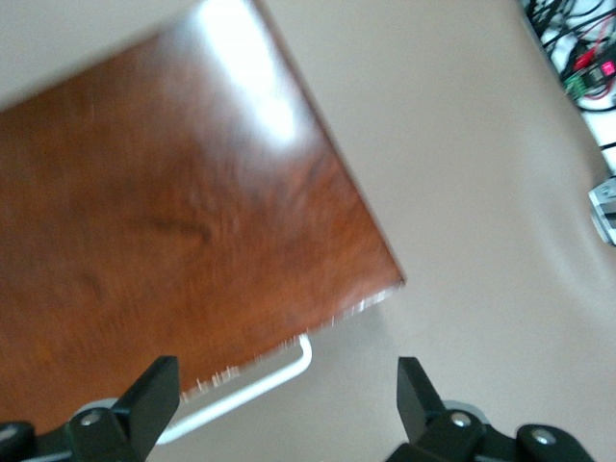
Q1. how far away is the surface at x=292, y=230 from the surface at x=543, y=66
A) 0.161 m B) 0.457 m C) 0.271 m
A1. B

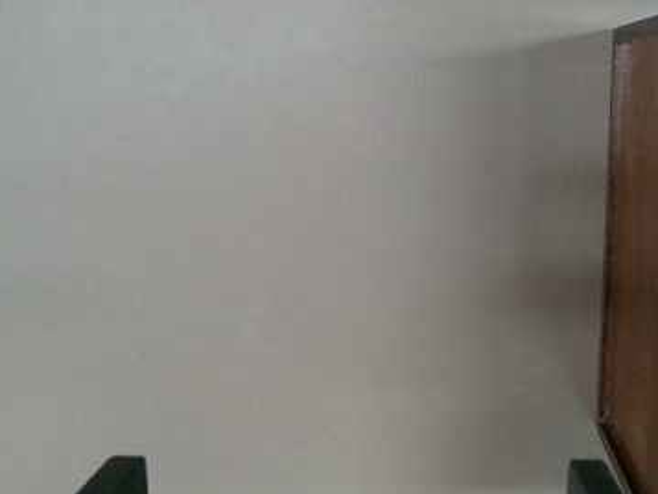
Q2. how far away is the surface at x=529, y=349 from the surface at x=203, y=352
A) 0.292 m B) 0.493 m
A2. A

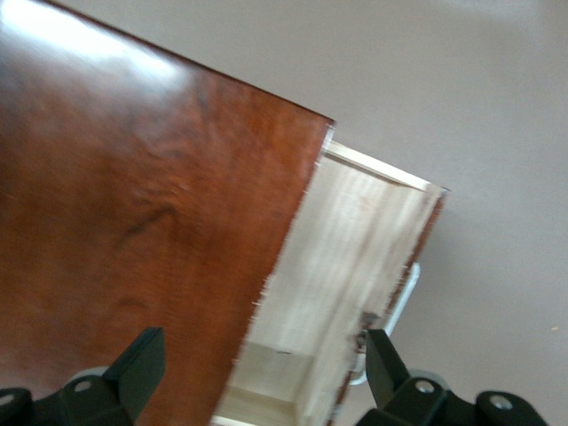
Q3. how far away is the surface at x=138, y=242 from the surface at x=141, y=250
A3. 0.007 m

